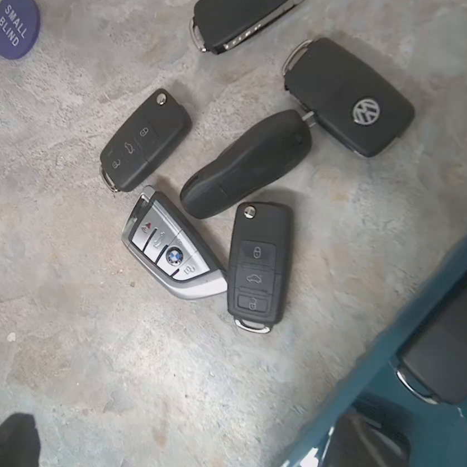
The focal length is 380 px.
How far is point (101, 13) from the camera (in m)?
0.280
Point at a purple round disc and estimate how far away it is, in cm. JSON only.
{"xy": [15, 21], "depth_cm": 31.0}
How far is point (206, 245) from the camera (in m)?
0.235
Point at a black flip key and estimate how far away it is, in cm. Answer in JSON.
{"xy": [261, 244], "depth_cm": 21.3}
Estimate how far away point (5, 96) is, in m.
0.315
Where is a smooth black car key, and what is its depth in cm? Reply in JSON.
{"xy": [272, 147], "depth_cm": 20.5}
